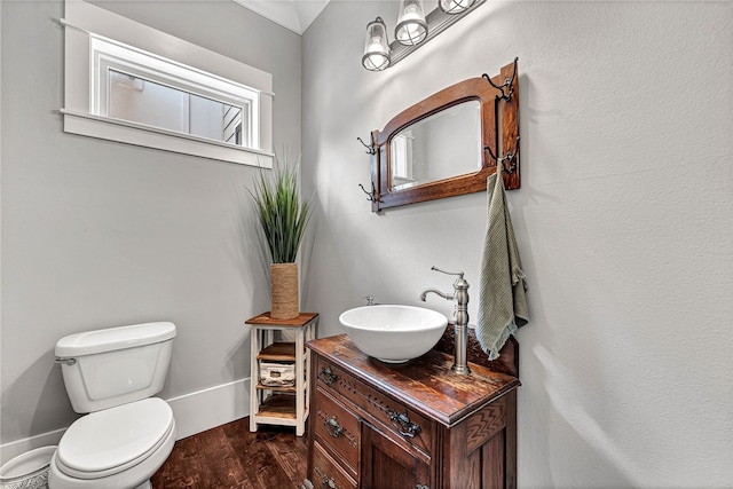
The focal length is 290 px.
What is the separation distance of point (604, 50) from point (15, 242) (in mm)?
2518

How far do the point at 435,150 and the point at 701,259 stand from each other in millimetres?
926

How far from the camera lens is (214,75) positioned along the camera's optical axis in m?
1.96

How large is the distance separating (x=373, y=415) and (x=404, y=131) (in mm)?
1261

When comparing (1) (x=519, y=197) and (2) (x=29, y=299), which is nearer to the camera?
(1) (x=519, y=197)

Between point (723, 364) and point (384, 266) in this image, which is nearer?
point (723, 364)

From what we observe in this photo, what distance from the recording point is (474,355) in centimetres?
113

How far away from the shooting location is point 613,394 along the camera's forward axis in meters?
0.84

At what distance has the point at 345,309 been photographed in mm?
1876

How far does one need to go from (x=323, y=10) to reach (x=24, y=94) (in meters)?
1.78

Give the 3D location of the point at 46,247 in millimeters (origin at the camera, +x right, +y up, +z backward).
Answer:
(-1617, -17, -1467)

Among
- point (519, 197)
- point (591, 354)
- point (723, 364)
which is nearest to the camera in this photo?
point (723, 364)

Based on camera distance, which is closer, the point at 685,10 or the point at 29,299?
the point at 685,10

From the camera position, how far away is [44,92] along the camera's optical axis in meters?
1.47

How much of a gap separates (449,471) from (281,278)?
1.44m

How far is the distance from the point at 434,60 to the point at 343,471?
1.76m

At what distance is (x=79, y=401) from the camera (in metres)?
1.37

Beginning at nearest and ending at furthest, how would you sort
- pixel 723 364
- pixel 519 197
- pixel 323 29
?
pixel 723 364 → pixel 519 197 → pixel 323 29

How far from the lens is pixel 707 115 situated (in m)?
0.70

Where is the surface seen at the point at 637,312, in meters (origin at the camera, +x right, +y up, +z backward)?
(0.75, -0.19, -0.80)

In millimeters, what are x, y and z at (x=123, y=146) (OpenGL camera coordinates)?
(-1390, 563, -1658)

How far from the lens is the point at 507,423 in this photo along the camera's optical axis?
0.99 meters

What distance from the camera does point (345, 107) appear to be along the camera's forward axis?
1885 millimetres
